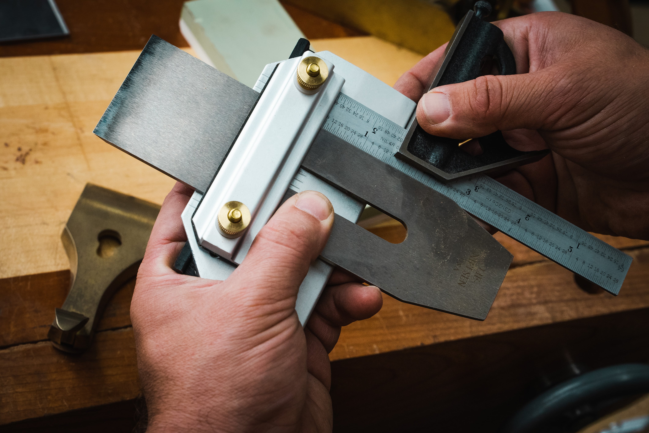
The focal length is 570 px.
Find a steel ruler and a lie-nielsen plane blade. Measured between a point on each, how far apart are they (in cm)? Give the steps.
Steel ruler: pixel (488, 199), depth: about 25.4 cm
Lie-nielsen plane blade: pixel (298, 159), depth: about 23.6 cm
Gap across the image: about 8.6 cm
Depth gap = 25.4 - 23.6 = 1.8 cm
Distance = sqrt(gap across the image^2 + depth gap^2) = sqrt(8.6^2 + 1.8^2) = 8.8 cm
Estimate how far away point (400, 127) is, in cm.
25.1
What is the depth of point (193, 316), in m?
0.21
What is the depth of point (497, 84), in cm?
25.1
